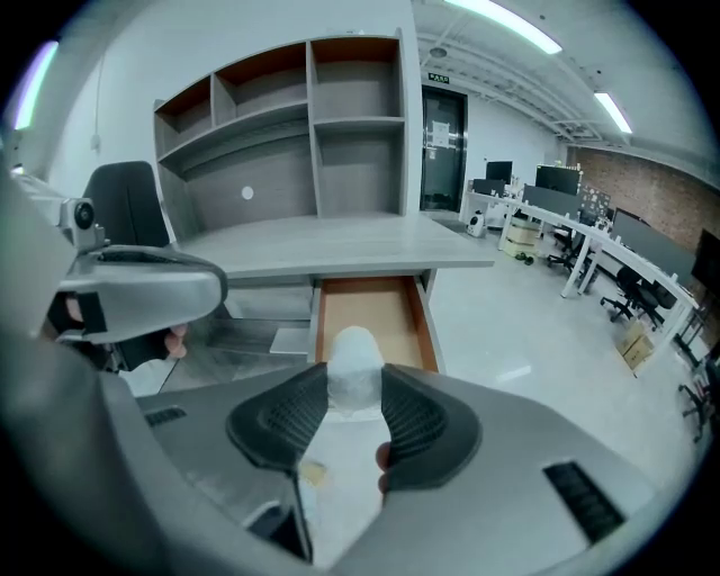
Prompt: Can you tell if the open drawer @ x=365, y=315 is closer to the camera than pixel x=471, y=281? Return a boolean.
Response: true

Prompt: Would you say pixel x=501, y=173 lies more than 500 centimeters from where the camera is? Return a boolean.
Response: false

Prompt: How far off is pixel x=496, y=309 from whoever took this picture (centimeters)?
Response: Somewhere near 112.7 centimeters.

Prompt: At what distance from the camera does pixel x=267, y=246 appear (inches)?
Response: Estimated at 11.8 inches.

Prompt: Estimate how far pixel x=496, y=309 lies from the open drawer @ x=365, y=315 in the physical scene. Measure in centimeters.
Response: About 136.4 centimeters.

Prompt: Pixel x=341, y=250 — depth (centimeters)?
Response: It's roughly 26.1 centimeters from the lens.

